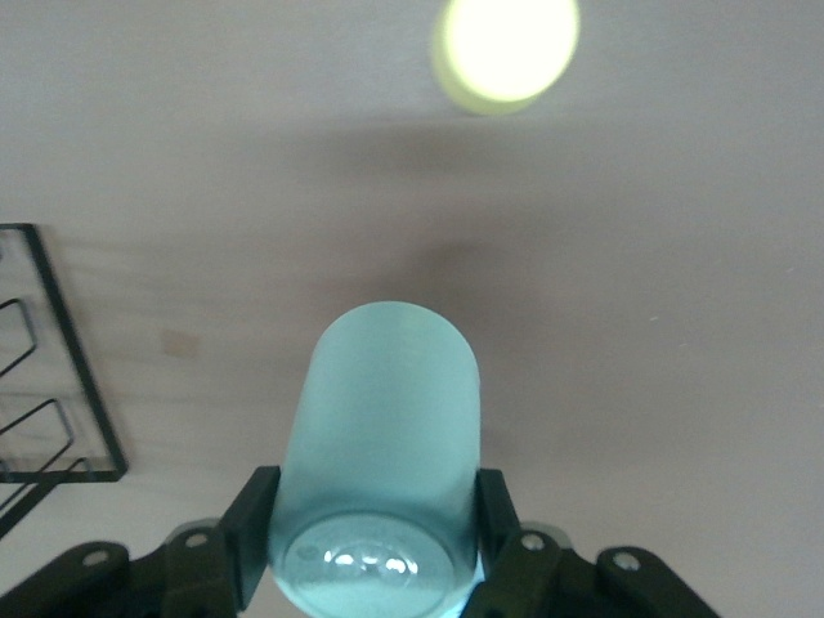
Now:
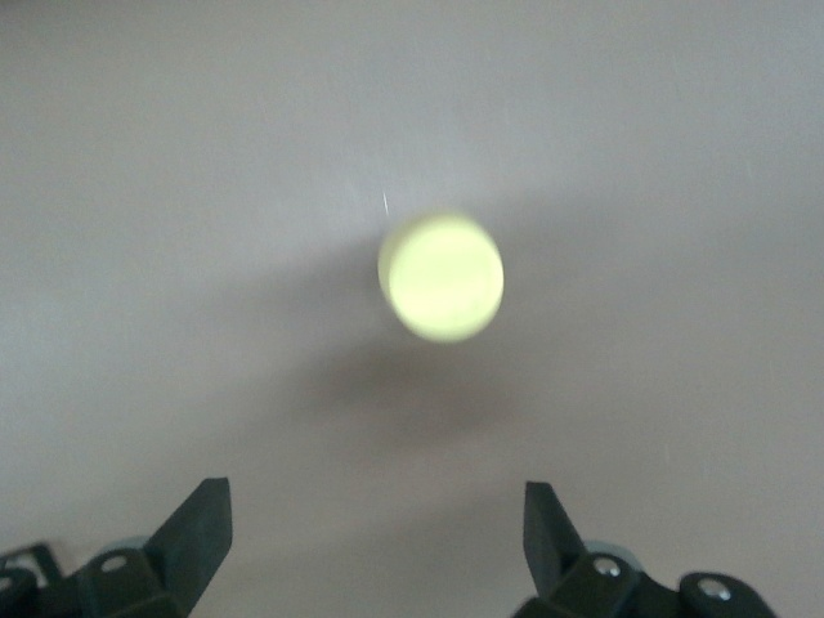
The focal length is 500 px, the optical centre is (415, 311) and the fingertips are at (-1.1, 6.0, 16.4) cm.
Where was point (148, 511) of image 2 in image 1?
[139, 223]
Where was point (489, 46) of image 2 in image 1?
out of view
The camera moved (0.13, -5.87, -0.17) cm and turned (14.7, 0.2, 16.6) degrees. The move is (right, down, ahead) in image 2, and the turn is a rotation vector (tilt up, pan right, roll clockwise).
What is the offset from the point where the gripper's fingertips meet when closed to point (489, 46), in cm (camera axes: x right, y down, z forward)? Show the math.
In image 1: out of view, so can't triangulate
Depth by eye ≈ 30.5 cm
Right of the camera ≈ 4.6 cm
Down from the camera ≈ -16.3 cm
Offset = (right, down, depth) − fingertips = (4.6, -16.3, 30.5) − (-1.1, 6.0, 16.4) = (5.7, -22.3, 14.1) cm
Would closing now pinch that exact spot? no
